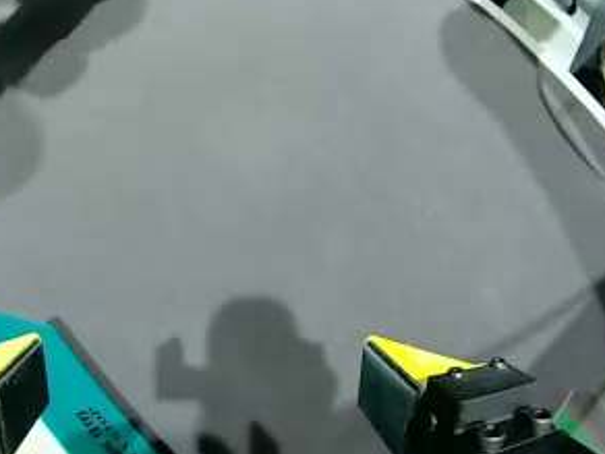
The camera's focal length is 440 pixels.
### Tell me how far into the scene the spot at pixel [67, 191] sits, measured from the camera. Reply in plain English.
The z-distance from the camera to the spot at pixel [67, 191] is 34.3 centimetres.

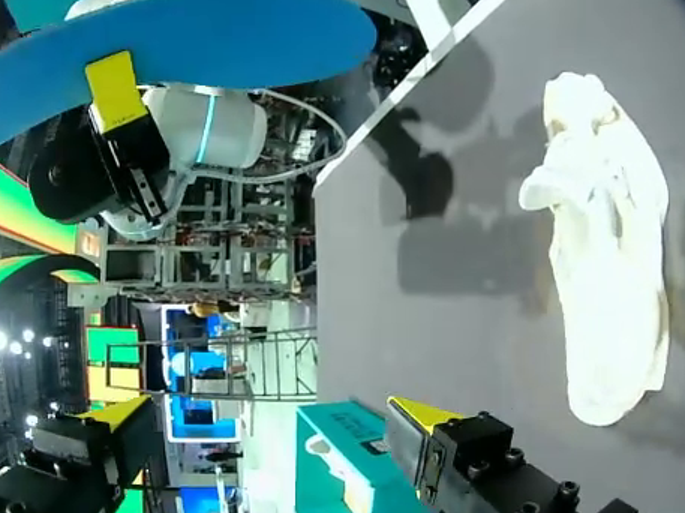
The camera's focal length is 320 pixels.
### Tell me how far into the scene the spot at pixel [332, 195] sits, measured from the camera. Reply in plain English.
The z-distance from the camera to the spot at pixel [332, 195] is 89.4 centimetres.

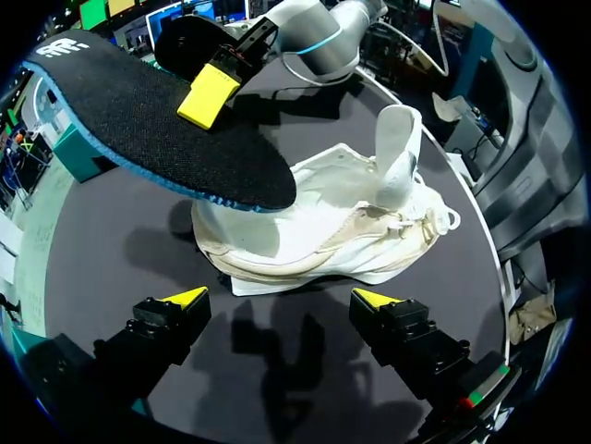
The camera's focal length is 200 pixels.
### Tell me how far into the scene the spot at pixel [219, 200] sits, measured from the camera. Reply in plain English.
The z-distance from the camera to the spot at pixel [219, 200] is 7.7 centimetres.

